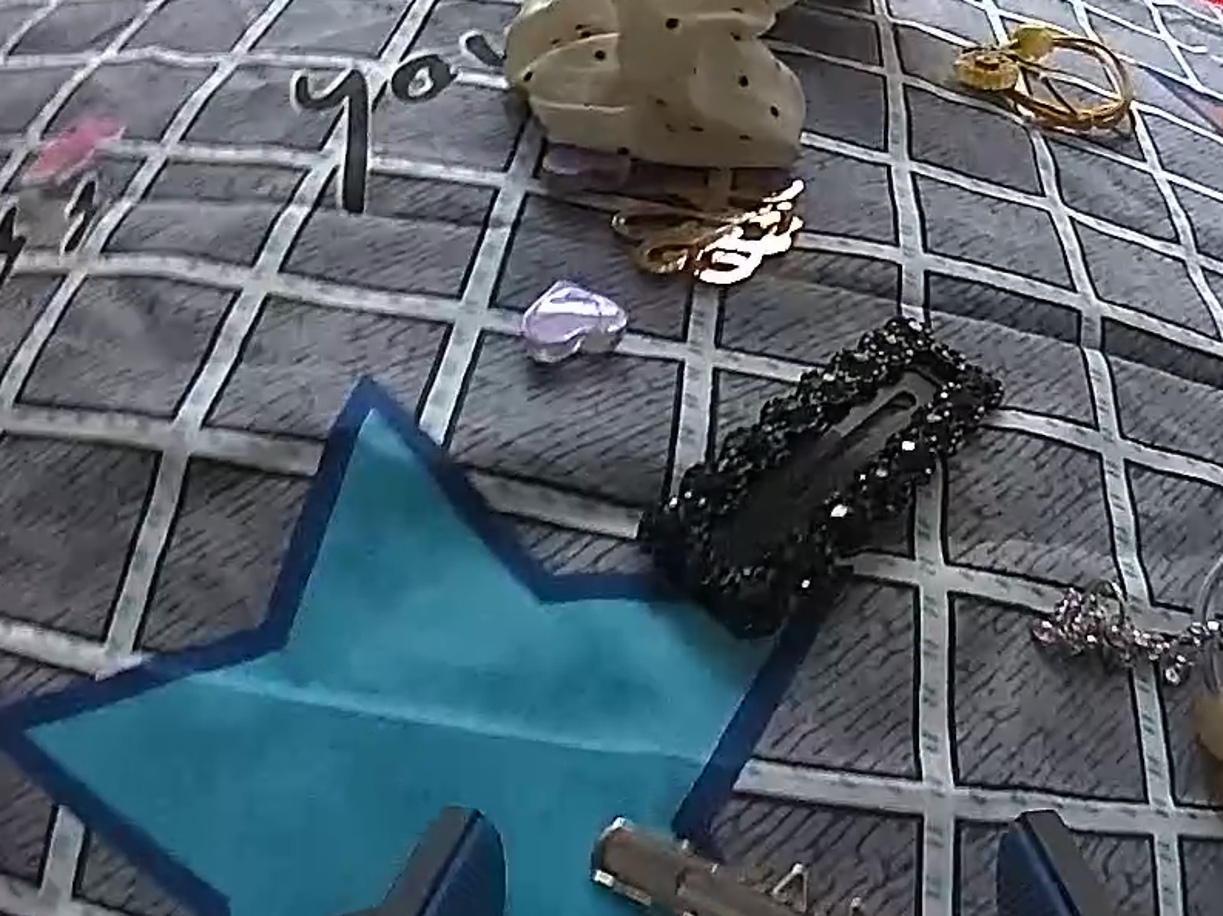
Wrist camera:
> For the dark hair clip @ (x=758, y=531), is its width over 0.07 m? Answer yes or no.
No
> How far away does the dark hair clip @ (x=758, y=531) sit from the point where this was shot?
That's 0.151 m.
